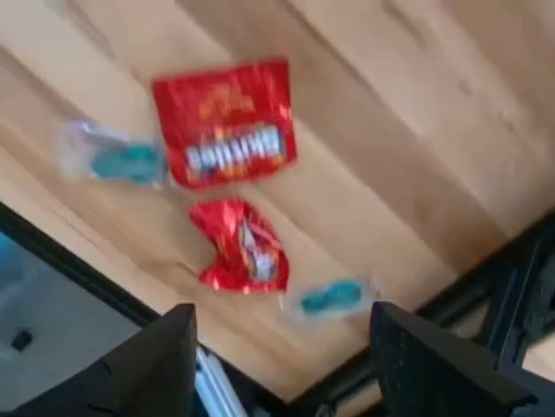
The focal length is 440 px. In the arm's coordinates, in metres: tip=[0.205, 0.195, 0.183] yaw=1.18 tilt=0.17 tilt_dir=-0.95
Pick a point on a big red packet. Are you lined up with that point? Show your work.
Big red packet: at (222, 121)
Going straight down, the gripper lands at: (294, 126)
Gap right in the image ≈ -0.045 m
Gap up in the image ≈ 0.004 m
Image right, in the arm's axes = (cos(yaw), sin(yaw)) = (cos(1.18), sin(1.18)) = (0.381, 0.925)
Image up, in the arm's axes = (-sin(yaw), cos(yaw)) = (-0.925, 0.381)
Move = gap right × image right + gap up × image up = -0.045 × (0.381, 0.925) + 0.004 × (-0.925, 0.381) = (-0.021, -0.040) m
New position = tip + move = (0.205, 0.195) + (-0.021, -0.040) = (0.184, 0.155) m
Length of the move = √((-0.021)² + (-0.040)²) = 0.045 m
Lined up (within 0.02 m)? 0.045 ≥ 0.02, so no
